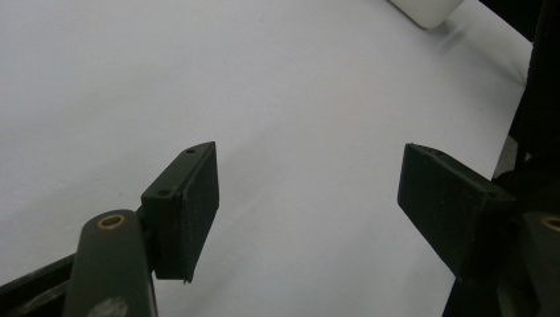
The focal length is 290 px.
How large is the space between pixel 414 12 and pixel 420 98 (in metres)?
0.130

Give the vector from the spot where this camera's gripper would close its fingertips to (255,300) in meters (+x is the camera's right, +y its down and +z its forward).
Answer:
(-0.023, 0.072, 0.037)

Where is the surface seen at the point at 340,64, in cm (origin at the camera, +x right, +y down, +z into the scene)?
(5.6, -8.8, 26.5)

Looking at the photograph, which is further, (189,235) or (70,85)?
(70,85)

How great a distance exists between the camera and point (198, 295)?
141mm

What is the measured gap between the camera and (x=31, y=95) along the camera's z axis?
158 millimetres

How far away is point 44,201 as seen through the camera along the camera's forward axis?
137 millimetres

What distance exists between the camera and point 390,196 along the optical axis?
0.699 ft

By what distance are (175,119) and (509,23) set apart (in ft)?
1.798

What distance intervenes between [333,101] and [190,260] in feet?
0.634

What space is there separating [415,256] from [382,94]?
0.145 m

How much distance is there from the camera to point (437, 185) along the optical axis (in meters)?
0.086

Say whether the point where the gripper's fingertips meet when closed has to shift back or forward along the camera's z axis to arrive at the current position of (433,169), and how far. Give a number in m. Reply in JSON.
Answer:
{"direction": "back", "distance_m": 0.023}

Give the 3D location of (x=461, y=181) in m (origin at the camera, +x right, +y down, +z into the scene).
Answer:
(0.049, 0.006, 0.077)

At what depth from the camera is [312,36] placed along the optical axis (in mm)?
271

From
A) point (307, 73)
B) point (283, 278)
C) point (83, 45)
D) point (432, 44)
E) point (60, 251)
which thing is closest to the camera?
point (60, 251)

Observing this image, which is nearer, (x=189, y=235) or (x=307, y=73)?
(x=189, y=235)

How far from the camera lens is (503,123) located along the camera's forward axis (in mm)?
317

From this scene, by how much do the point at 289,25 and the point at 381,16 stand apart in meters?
0.133

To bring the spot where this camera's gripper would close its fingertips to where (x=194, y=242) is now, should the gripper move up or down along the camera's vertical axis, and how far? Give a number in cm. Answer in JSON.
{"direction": "down", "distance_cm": 2.1}

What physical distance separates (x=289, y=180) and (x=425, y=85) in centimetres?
20.3

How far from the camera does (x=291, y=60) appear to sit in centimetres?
24.5

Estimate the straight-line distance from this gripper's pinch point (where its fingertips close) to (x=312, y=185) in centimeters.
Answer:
8.5

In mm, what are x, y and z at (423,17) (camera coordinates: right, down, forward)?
(170, -168, 338)

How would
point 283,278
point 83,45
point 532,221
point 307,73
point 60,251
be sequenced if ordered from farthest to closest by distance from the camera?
point 307,73 > point 83,45 > point 283,278 > point 60,251 > point 532,221

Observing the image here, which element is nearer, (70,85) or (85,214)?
(85,214)

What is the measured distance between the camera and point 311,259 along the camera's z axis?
170mm
